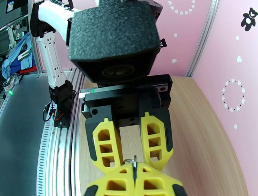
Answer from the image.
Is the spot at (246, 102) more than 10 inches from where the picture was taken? Yes.
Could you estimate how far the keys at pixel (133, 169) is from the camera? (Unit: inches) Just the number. 3
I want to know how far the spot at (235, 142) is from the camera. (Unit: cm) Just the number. 51
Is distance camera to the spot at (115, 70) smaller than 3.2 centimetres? No.
